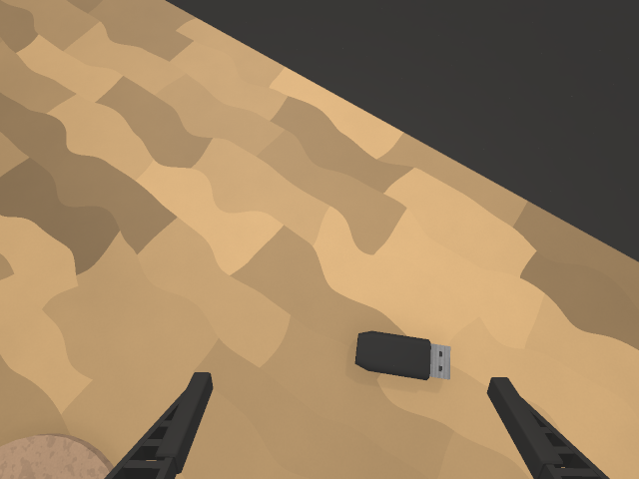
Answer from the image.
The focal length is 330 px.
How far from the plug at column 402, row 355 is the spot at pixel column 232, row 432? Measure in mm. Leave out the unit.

82

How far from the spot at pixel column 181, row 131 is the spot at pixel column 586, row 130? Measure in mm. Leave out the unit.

1406

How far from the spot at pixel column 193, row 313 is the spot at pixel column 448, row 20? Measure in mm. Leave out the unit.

1617

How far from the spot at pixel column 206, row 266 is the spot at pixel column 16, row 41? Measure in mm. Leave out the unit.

232

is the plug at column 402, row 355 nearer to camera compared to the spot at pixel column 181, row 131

Yep.

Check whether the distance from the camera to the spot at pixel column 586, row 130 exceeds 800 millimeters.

Yep.

